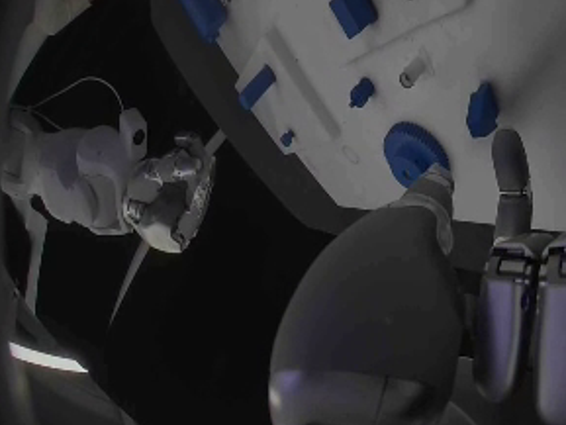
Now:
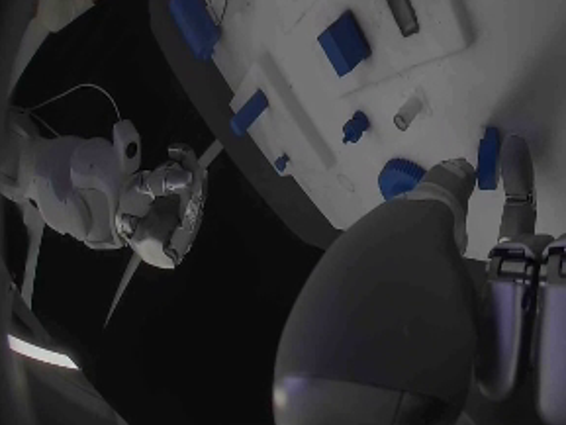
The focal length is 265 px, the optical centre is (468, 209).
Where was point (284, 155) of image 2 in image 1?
[290, 131]
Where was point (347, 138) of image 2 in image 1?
[354, 103]
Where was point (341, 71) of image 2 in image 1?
[351, 33]
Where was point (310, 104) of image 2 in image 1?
[316, 76]
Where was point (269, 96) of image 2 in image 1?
[276, 71]
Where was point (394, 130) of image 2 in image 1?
[399, 90]
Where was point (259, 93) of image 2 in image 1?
[266, 68]
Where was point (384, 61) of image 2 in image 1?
[390, 24]
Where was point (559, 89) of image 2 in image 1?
[550, 41]
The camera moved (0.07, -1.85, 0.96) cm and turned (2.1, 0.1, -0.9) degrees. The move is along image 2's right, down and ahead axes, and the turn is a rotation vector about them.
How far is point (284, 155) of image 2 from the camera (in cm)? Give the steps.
Match in image 1: (290, 131)
Lens distortion: too large to triangulate
Estimated depth ≈ 25.7 cm
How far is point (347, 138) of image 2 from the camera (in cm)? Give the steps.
Match in image 1: (354, 103)
Lens distortion: too large to triangulate
Estimated depth ≈ 17.6 cm
